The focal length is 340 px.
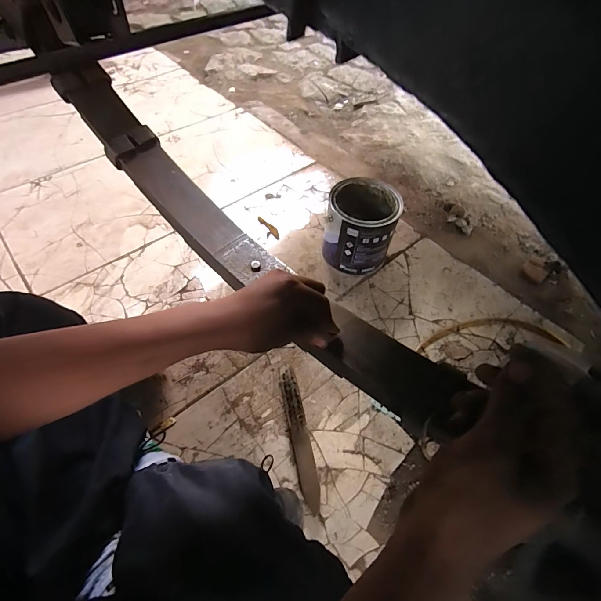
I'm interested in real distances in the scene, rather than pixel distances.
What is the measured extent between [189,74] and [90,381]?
1280mm

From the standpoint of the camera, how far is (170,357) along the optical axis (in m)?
0.31

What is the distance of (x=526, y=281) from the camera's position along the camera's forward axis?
73.1 centimetres

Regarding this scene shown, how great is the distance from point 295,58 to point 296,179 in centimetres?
71.7

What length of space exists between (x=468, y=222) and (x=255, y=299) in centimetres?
70.5

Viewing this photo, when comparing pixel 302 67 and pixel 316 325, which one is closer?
pixel 316 325

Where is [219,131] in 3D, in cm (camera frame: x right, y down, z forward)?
(-24.5, -51.5, 103.6)

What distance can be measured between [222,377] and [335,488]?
10.40 inches

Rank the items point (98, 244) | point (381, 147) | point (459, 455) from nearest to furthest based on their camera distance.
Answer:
1. point (459, 455)
2. point (98, 244)
3. point (381, 147)

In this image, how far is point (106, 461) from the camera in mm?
386

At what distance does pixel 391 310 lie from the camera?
0.71 metres

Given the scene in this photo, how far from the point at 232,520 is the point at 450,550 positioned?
240 mm

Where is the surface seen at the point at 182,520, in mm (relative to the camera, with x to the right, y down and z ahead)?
(-121, 226, 349)

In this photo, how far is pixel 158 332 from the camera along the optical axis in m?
0.31

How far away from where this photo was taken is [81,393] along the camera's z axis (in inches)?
11.33

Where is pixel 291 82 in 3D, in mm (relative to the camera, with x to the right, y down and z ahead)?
(-31, -777, 1214)

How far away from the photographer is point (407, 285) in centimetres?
74.0

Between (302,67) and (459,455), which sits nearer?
(459,455)

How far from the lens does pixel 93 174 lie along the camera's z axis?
875mm

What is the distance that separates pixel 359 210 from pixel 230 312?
0.53 meters

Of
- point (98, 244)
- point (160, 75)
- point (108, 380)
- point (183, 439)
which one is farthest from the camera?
point (160, 75)

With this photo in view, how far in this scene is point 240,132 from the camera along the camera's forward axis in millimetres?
1033

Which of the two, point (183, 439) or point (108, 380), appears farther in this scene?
point (183, 439)
